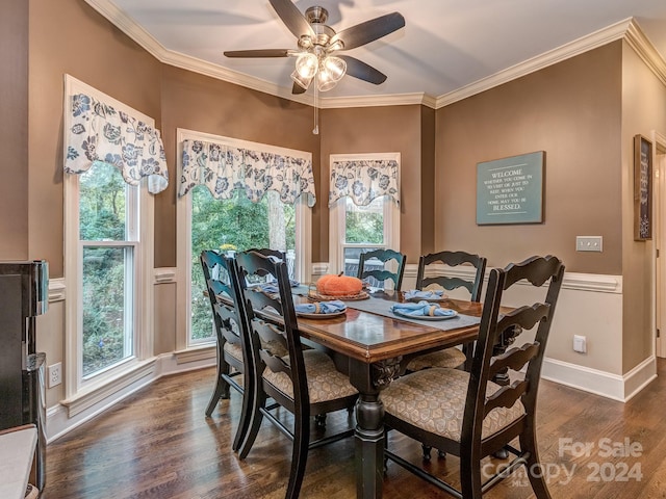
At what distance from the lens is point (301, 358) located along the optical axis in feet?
4.81

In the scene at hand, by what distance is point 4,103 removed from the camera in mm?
1836

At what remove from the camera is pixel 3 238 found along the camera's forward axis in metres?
1.83

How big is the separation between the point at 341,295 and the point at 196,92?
7.59ft

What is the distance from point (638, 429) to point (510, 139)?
7.67 ft

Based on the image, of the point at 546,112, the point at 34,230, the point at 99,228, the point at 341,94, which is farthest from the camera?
the point at 341,94

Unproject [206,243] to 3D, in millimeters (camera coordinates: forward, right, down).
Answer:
(3260, -1139, -52)

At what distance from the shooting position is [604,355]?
2641mm

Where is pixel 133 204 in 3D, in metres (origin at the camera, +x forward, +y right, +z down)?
(2.75, -1.52, -0.34)

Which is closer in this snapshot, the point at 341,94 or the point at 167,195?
the point at 167,195

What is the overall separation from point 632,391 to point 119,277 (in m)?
3.83

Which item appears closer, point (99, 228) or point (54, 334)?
point (54, 334)

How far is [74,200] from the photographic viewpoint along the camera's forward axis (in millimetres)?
2193

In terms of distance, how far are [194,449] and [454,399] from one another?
1401mm

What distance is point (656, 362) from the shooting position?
120 inches

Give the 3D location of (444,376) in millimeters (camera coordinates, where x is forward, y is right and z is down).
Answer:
(1591, 492, 560)

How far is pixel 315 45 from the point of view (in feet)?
7.12

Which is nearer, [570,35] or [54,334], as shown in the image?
[54,334]

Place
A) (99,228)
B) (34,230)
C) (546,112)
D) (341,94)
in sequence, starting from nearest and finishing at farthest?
(34,230) < (99,228) < (546,112) < (341,94)

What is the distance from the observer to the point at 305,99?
375cm

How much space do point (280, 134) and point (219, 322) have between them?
2.14 m

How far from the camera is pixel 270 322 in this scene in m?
1.79

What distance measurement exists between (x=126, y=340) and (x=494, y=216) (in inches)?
129
